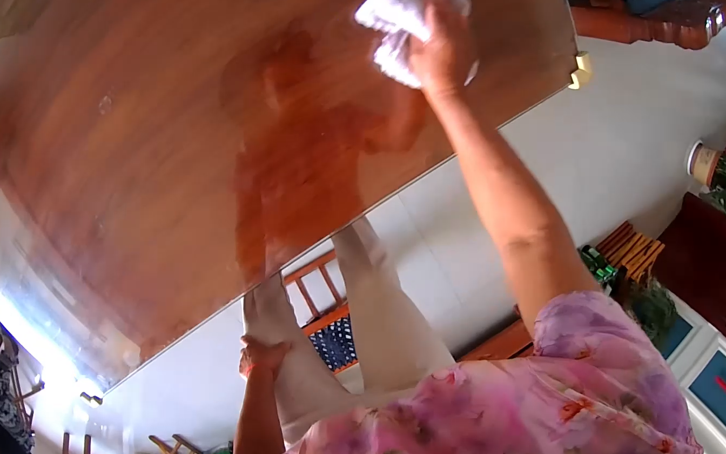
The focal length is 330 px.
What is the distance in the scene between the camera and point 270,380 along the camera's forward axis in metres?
0.53

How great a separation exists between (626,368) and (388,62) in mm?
420

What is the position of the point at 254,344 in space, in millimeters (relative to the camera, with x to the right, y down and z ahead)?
(-217, 228, 596)

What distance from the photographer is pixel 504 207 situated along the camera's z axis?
0.33 meters

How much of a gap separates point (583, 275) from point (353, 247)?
564 millimetres

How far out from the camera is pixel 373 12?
0.35m

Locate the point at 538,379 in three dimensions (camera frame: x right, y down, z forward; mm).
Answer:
(117, 110, 190)

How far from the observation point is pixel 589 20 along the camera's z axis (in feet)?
2.40

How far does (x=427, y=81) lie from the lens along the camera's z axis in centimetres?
37.7

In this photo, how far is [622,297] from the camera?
1.52m

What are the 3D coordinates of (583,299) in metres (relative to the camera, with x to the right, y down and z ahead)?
(0.179, 0.065, 0.225)

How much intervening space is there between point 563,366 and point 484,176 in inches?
8.77

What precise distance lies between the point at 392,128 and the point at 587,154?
178.7cm

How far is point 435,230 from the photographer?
1.25 metres

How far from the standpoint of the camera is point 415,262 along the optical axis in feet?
4.24

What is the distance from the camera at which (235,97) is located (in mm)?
424
